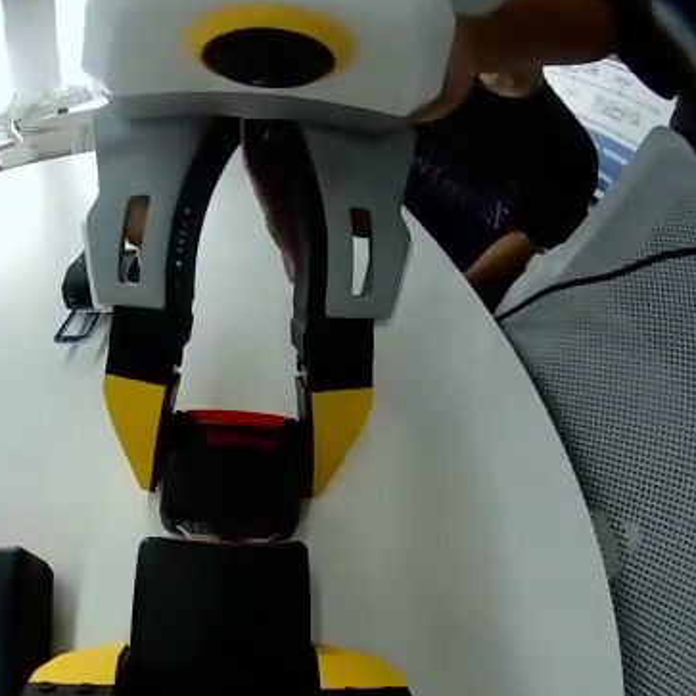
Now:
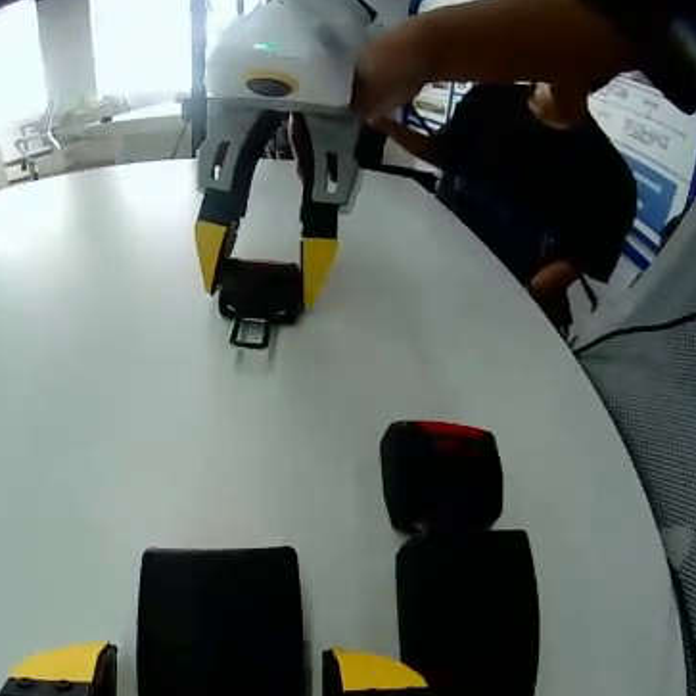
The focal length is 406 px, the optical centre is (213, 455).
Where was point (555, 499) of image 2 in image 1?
[437, 485]
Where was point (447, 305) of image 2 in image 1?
hidden
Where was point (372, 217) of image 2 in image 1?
hidden
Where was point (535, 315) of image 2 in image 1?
[453, 279]
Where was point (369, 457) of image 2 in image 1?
hidden
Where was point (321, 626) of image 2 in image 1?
[93, 620]
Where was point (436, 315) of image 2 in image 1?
hidden
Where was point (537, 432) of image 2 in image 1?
[425, 405]
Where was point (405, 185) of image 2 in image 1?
hidden
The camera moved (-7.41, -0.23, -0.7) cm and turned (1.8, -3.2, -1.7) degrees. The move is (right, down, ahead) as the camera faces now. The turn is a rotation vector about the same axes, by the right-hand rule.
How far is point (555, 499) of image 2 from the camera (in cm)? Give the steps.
Match in image 1: (437, 485)
Lens distortion: too large to triangulate
Estimated depth ≈ 15.5 cm
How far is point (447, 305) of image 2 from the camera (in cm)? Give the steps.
Match in image 1: hidden, so can't triangulate
Estimated depth ≈ 25.2 cm
